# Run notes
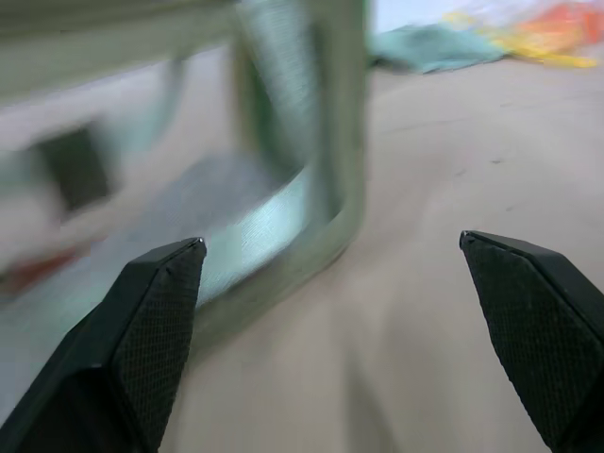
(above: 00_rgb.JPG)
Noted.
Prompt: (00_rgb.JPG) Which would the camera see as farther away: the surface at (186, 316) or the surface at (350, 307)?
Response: The surface at (350, 307), by depth.

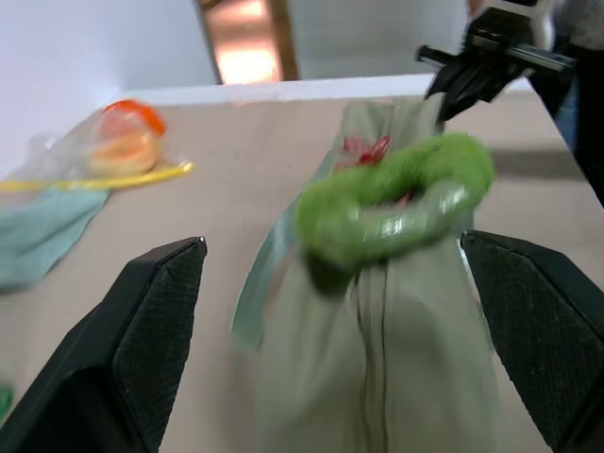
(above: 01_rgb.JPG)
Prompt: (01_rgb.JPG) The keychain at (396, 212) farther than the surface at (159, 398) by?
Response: The gap is 69 millimetres.

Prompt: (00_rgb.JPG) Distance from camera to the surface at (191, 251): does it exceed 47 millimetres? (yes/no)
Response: yes

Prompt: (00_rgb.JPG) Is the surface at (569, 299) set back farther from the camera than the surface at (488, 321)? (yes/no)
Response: no

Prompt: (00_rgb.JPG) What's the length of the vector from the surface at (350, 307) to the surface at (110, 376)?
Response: roughly 147 millimetres

